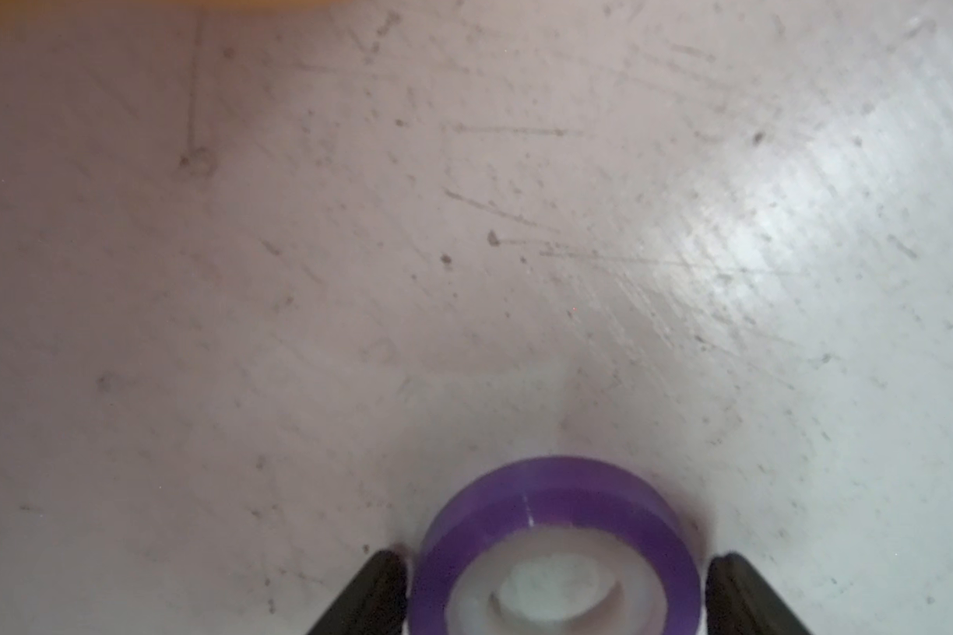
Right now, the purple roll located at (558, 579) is 0.5 centimetres from the gripper tips.
